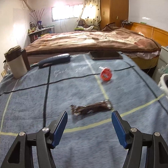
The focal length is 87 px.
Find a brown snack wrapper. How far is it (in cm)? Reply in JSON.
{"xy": [91, 107], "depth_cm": 18.1}
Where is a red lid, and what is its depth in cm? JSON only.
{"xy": [105, 75], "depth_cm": 25.6}
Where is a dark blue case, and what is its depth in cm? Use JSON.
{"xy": [55, 60], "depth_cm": 33.0}
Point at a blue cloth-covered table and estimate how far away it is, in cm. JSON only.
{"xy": [34, 105], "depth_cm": 19.1}
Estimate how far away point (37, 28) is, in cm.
164.9
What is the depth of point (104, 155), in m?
0.12
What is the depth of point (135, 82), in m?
0.25
